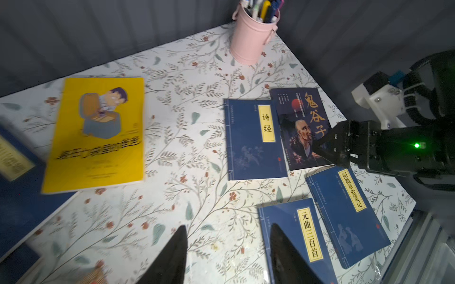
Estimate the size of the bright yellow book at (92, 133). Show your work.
Physical size ≈ 20.9 cm
Edges: (92, 187), (93, 77)
Apparent size = √((93 - 92)² + (187 - 77)²) = 110 px
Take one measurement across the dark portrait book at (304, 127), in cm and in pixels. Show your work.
Physical size ≈ 20.8 cm
Edges: (294, 88), (314, 166)
Apparent size = √((314 - 294)² + (166 - 88)²) = 81 px
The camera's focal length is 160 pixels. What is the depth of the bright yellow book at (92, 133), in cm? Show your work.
Distance = focal length · physical size / apparent size = 160 · 20.9 / 110 = 30.4 cm
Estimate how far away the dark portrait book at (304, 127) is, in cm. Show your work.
Distance = focal length · physical size / apparent size = 160 · 20.8 / 81 = 41.1 cm
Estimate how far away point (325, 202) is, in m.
0.364
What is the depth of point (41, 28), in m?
0.268
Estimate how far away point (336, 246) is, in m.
0.339
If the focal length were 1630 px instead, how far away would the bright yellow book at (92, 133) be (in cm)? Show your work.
Distance = focal length · physical size / apparent size = 1630 · 20.9 / 110 = 309.7 cm
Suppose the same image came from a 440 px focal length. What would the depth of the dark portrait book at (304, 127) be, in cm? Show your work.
Distance = focal length · physical size / apparent size = 440 · 20.8 / 81 = 113.0 cm
